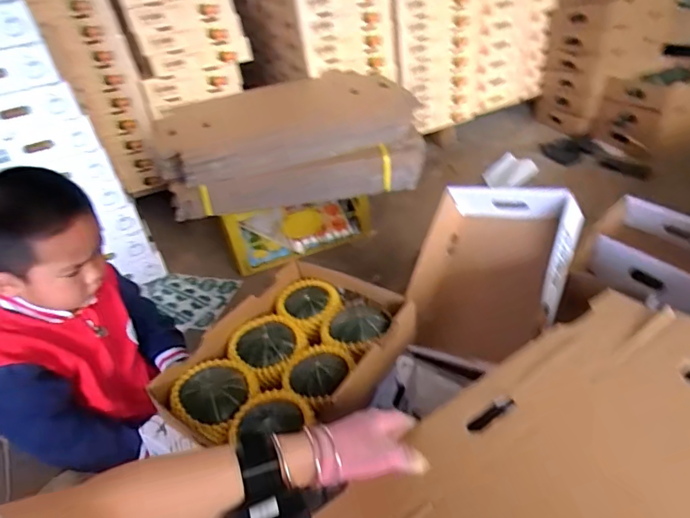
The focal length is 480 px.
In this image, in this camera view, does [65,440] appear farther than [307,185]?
No

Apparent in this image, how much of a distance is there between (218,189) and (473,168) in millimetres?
1030

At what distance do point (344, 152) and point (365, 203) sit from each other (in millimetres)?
259

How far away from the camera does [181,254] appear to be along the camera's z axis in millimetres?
1540

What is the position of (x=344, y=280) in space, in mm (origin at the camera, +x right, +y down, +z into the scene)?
(-1, 38, 847)

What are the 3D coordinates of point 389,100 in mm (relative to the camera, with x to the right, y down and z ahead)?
(125, -447, 1351)

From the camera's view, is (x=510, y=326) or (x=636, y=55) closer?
(x=510, y=326)

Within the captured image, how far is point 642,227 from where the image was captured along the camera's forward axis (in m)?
1.103

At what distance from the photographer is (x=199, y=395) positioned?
0.679 meters

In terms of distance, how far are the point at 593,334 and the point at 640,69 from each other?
1.556m

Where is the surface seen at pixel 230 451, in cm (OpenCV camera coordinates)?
(-10.5, 17.5, 43.6)

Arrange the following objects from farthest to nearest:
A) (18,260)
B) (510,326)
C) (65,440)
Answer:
1. (510,326)
2. (65,440)
3. (18,260)

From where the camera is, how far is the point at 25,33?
2.939ft

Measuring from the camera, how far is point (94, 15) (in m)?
1.156

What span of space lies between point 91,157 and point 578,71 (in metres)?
1.643

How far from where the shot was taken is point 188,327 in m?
1.238

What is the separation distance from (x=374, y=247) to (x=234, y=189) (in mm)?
462

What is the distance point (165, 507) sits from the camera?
39.7 centimetres

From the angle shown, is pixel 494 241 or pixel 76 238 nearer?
pixel 76 238

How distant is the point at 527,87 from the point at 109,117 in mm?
1492

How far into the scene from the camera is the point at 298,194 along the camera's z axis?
1221 mm

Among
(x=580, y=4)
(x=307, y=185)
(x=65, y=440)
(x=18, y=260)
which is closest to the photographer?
(x=18, y=260)

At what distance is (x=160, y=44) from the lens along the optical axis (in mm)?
1302
